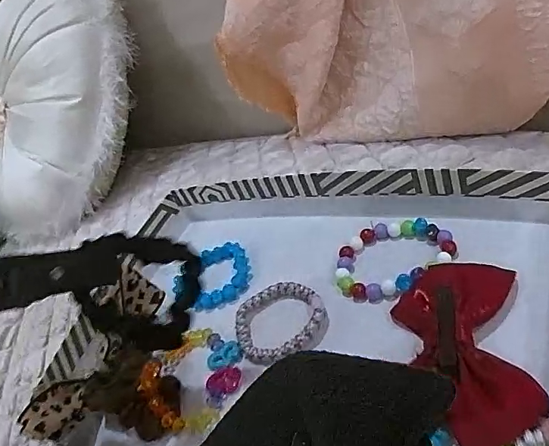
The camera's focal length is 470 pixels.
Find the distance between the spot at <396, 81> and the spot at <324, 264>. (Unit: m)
Roughly 0.169 metres.
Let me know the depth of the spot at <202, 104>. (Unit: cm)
Roughly 58.0 centimetres from the viewpoint.
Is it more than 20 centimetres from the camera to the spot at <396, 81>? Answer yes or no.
yes
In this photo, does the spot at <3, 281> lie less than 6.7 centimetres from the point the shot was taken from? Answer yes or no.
no
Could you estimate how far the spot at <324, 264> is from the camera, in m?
Close to 0.298 metres.
